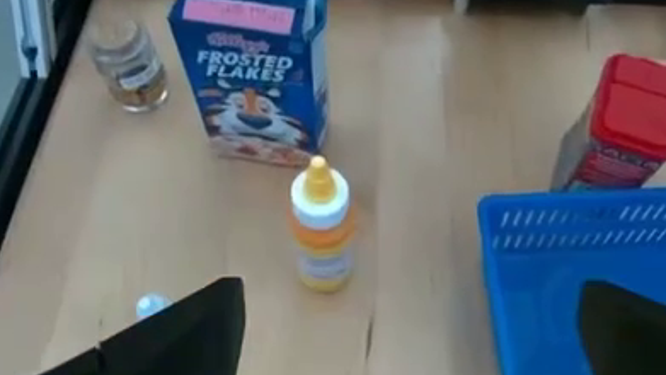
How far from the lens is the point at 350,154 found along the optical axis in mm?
384

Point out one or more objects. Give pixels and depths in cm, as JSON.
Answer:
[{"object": "small orange bottle", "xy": [319, 225], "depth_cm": 26.0}, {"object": "blue tray", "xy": [607, 213], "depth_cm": 31.0}, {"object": "red carton", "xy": [625, 121], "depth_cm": 29.1}]

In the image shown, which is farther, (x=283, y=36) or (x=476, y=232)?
(x=476, y=232)

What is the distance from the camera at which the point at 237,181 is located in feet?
1.230

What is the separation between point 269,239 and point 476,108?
0.580 feet

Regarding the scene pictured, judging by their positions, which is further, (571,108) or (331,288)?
(571,108)

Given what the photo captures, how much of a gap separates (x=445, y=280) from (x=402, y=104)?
0.449ft

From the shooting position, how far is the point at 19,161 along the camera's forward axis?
0.388 meters

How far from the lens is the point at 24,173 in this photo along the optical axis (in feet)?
1.271

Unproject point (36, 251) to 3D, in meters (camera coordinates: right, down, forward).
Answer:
(-0.184, 0.040, 0.354)

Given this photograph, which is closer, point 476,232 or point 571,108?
point 476,232

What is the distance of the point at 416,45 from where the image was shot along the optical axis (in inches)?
17.02

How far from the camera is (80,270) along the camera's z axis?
1.138 feet

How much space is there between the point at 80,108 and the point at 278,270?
0.195 m

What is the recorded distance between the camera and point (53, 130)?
401mm

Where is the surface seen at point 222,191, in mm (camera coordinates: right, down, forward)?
(-72, 3, 371)

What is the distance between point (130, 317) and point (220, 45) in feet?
0.547

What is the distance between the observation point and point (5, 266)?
35.0 cm
